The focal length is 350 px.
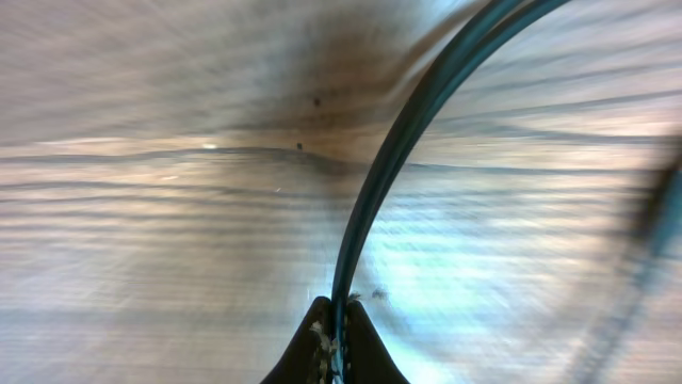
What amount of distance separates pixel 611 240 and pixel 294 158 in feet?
0.364

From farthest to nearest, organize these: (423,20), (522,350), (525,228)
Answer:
(522,350) > (525,228) > (423,20)

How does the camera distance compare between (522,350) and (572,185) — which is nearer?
(572,185)

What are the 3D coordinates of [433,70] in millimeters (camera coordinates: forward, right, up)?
(101, 27, 36)

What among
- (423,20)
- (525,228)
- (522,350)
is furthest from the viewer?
(522,350)

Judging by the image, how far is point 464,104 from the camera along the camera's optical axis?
4.09 inches

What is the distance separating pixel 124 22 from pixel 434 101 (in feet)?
0.316

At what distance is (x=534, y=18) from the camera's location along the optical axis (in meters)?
0.094

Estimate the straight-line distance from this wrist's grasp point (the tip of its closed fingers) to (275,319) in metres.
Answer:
0.058

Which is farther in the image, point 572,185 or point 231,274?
point 231,274

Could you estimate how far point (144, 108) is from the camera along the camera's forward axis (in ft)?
0.371

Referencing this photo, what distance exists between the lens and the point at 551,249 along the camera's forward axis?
0.120 m

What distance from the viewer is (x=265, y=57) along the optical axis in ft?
0.340

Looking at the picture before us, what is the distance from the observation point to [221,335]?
5.87 inches

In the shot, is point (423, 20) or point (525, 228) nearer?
point (423, 20)

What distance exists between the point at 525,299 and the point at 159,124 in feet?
0.475

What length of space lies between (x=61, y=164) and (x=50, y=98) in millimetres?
24

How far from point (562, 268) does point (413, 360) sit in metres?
0.069

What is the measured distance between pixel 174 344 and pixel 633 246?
0.185 meters

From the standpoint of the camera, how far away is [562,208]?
0.374 ft

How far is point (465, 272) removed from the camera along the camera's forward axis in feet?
0.416

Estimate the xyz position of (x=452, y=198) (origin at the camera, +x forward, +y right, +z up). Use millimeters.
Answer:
(116, 37, -2)

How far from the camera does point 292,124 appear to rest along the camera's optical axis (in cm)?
11.1

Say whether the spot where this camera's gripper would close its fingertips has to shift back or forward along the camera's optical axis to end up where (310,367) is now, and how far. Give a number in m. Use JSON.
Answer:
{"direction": "back", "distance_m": 0.036}

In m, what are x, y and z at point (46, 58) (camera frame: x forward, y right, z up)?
(0.109, -0.094, 0.043)

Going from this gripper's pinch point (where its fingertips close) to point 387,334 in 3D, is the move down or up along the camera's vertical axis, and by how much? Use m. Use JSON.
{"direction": "down", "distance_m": 0.024}

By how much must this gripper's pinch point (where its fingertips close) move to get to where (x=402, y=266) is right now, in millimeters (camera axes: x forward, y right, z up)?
(33, 23, 7)
